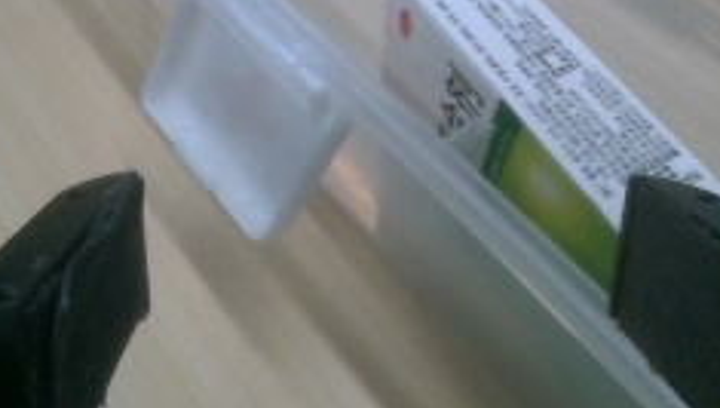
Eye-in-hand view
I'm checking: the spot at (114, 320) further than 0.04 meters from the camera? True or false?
True.
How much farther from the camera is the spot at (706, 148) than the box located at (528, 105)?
0.107 meters.
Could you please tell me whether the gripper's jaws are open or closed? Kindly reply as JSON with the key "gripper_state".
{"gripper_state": "open"}
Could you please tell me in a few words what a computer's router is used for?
Directing data between networks
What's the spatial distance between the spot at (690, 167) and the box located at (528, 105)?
0.037 meters.
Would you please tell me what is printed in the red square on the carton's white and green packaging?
The red mark is round, not square.
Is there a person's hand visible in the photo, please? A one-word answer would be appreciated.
No
